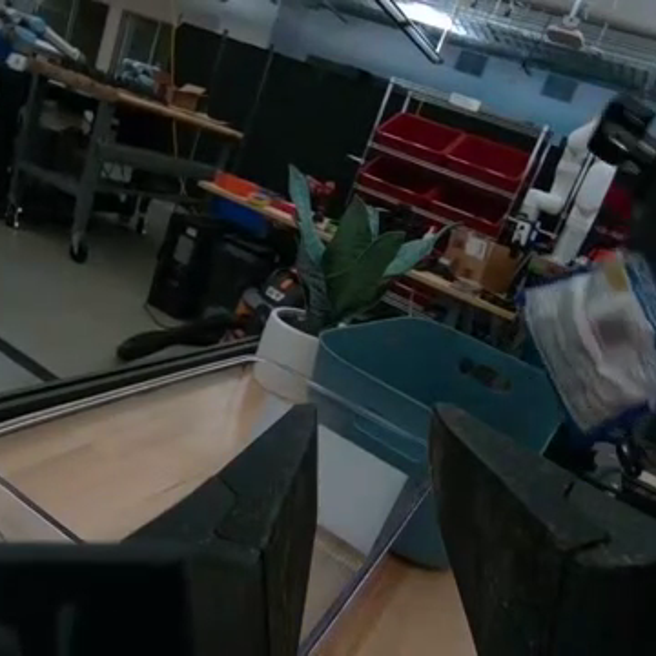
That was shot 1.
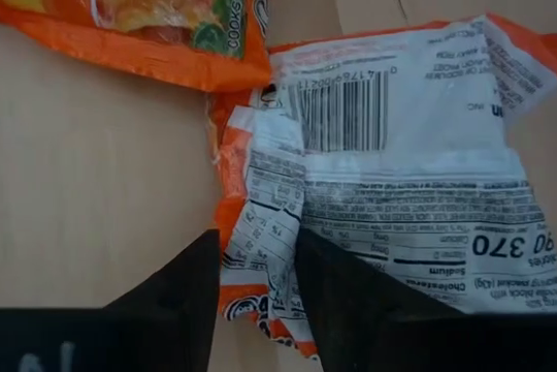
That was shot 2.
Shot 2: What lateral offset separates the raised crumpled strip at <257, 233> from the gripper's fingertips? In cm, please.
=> left 0.3 cm
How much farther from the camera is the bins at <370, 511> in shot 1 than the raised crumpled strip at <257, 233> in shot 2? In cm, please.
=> 30.5 cm
